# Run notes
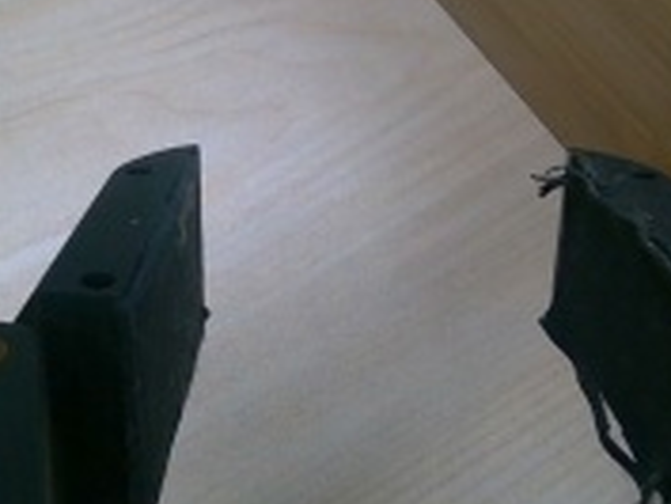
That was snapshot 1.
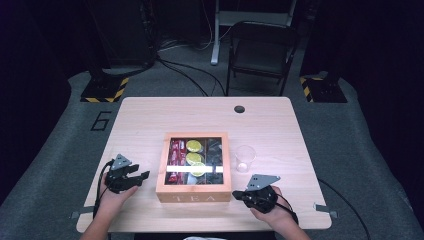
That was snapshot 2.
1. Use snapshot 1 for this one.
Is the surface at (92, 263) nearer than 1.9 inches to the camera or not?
no
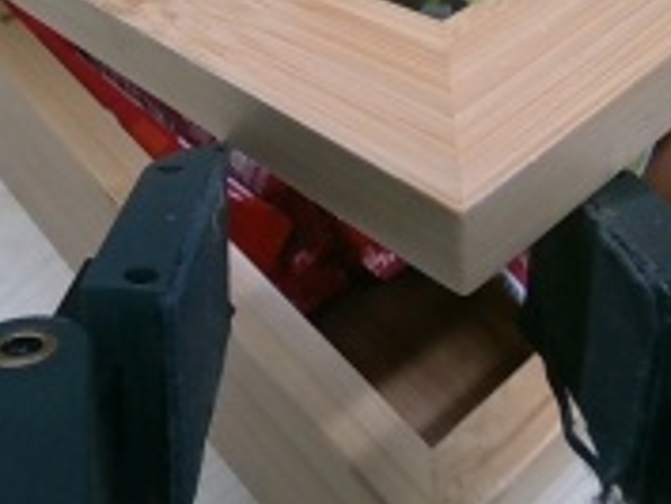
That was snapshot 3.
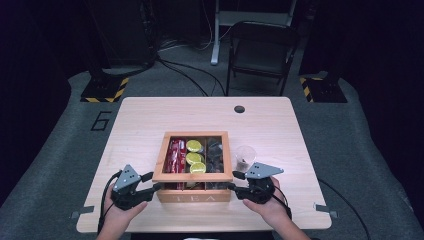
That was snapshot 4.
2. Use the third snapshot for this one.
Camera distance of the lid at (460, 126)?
about 3.3 inches
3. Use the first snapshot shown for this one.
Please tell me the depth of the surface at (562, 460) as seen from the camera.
about 5.6 inches
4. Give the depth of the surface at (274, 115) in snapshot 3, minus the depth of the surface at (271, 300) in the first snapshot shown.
-2.4 inches
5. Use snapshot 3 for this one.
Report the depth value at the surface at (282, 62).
about 3.7 inches
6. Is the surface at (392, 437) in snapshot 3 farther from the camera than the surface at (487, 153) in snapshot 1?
no
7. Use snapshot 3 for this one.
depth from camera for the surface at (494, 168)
about 3.1 inches
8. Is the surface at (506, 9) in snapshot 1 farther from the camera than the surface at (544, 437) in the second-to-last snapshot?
yes
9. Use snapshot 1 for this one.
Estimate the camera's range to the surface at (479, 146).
about 6.7 inches
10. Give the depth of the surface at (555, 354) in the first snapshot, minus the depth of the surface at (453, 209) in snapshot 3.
2.9 inches
